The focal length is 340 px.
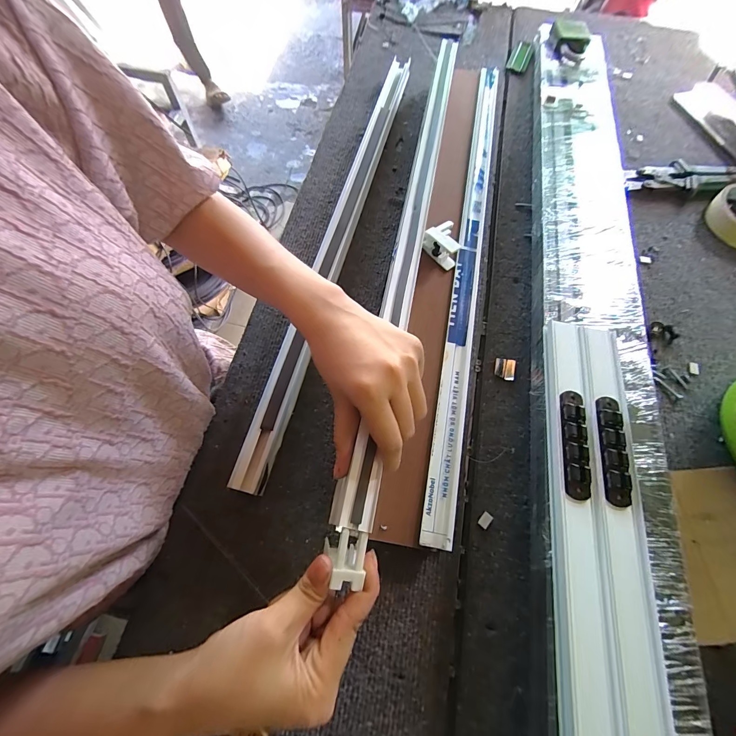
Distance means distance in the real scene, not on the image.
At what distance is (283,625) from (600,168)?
22.31 inches

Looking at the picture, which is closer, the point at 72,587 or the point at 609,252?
the point at 72,587

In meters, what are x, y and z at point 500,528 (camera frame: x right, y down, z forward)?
(0.115, 0.139, 0.298)

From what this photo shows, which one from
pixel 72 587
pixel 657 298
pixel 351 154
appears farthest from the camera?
pixel 351 154

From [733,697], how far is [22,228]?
53.2cm

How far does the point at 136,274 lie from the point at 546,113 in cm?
56.4

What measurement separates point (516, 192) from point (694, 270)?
233mm

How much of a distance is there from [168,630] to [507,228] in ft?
1.760

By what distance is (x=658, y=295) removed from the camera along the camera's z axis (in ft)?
1.324

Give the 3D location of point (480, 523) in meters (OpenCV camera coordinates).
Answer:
(0.097, 0.134, 0.296)

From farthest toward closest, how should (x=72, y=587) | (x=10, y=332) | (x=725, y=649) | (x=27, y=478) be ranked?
(x=725, y=649), (x=72, y=587), (x=27, y=478), (x=10, y=332)

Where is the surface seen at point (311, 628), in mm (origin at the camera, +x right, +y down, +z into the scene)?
(-36, 169, 223)

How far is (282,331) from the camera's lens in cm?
37.7

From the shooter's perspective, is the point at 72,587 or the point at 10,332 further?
the point at 72,587

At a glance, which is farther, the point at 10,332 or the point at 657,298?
the point at 657,298

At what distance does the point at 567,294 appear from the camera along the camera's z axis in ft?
1.111

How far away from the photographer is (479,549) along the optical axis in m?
0.290

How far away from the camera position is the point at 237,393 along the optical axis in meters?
0.349

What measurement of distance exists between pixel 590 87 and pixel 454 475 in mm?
599

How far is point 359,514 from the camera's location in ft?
0.744

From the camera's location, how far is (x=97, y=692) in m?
0.212

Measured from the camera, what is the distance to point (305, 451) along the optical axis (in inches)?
12.75

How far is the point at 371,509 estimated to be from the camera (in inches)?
9.06
